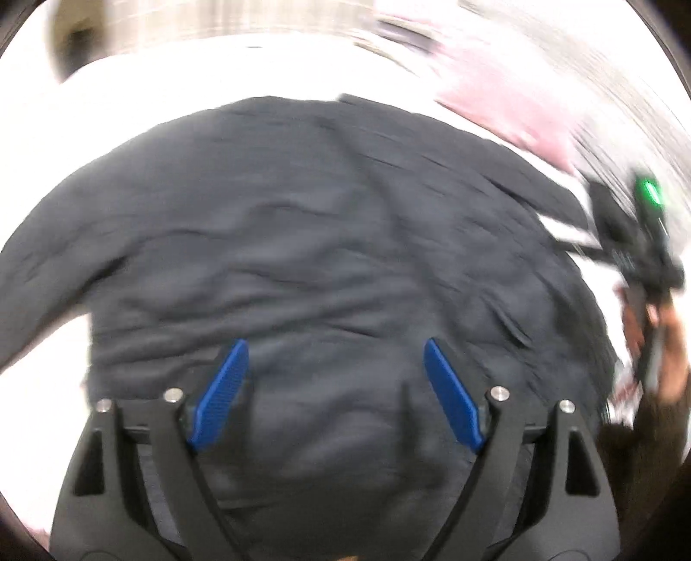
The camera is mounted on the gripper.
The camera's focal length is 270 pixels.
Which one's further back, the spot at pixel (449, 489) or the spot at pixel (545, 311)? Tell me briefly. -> Farther: the spot at pixel (545, 311)
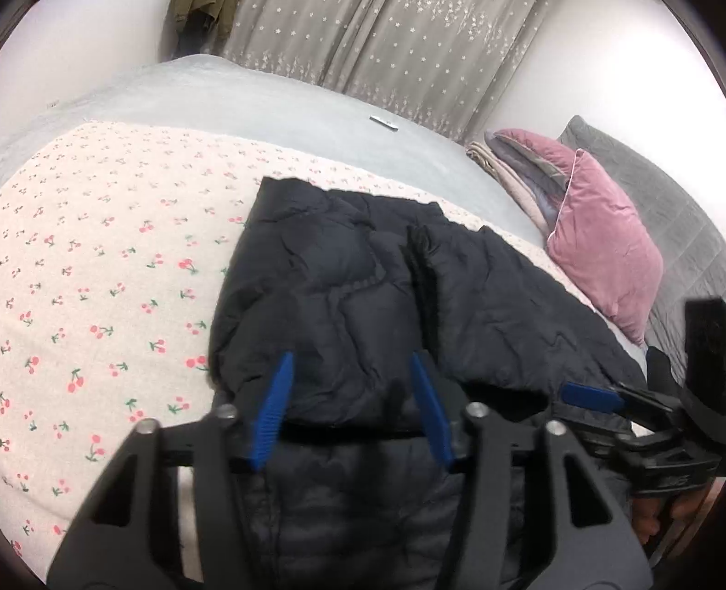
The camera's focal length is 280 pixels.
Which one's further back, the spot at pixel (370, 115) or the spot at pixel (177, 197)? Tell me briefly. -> Farther: the spot at pixel (370, 115)
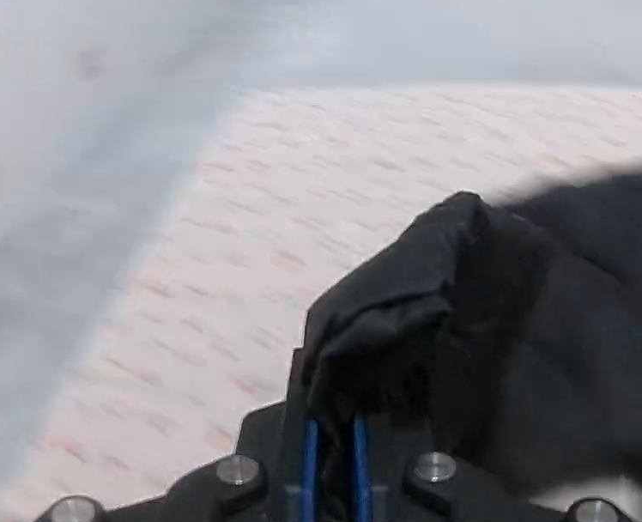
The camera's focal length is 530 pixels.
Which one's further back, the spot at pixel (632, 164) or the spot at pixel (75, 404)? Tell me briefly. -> Farther: the spot at pixel (632, 164)
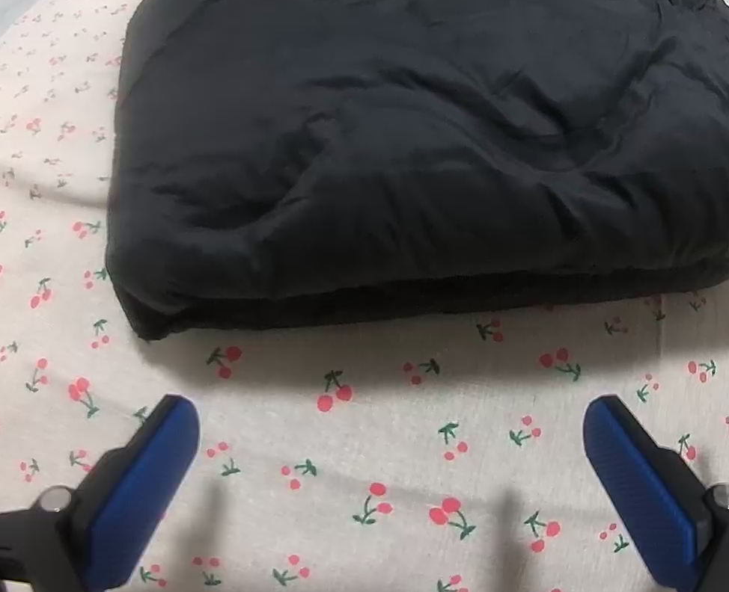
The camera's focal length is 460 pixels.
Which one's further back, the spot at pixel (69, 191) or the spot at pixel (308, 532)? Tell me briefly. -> Farther: the spot at pixel (69, 191)
